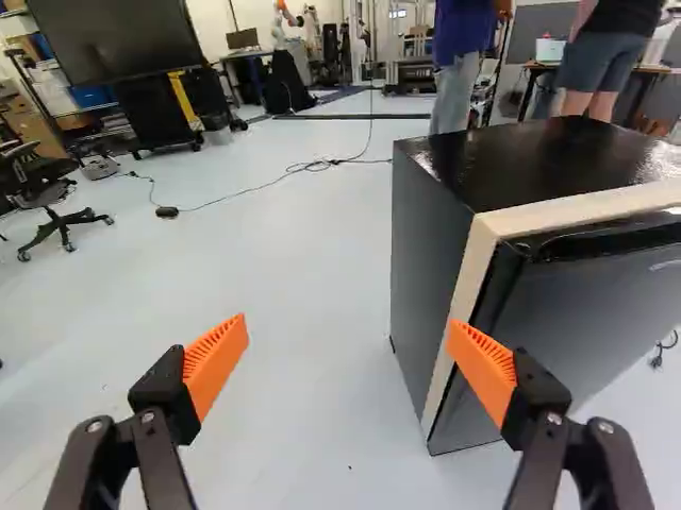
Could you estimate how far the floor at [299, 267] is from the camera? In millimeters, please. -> about 1437 mm
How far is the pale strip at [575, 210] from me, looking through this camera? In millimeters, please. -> about 302 mm
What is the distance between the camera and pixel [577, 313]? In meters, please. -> about 0.34 m
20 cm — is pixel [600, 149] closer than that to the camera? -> no
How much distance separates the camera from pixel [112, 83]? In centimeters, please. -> about 259 cm
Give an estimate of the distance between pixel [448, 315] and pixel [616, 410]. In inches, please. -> about 34 in
